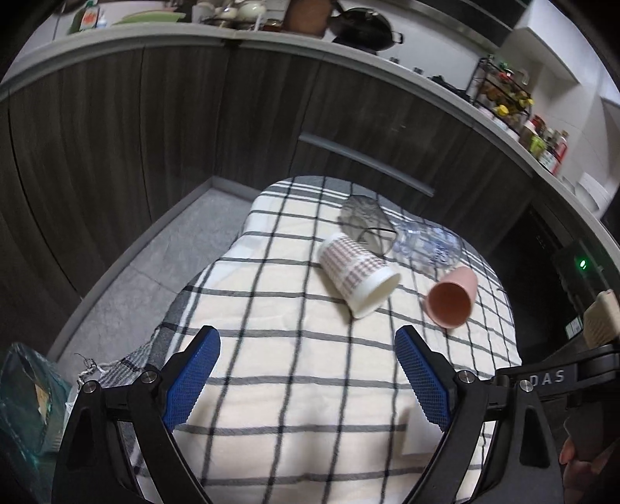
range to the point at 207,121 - 79.9 centimetres
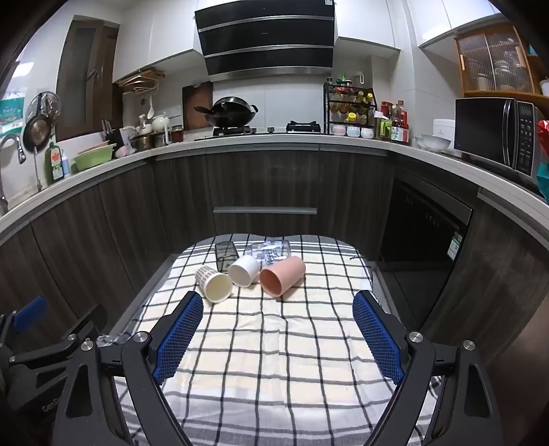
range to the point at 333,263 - 60.2 centimetres
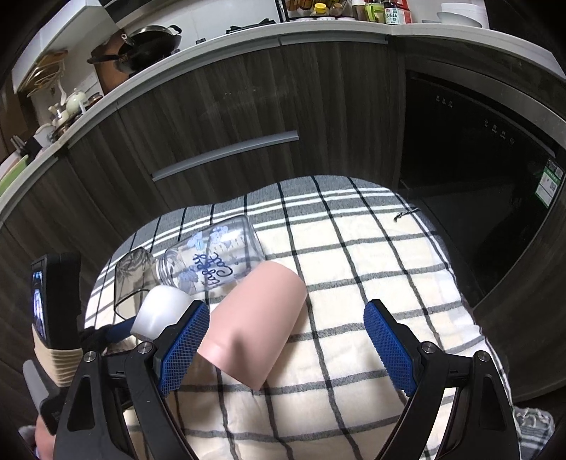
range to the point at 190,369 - 19.3 centimetres
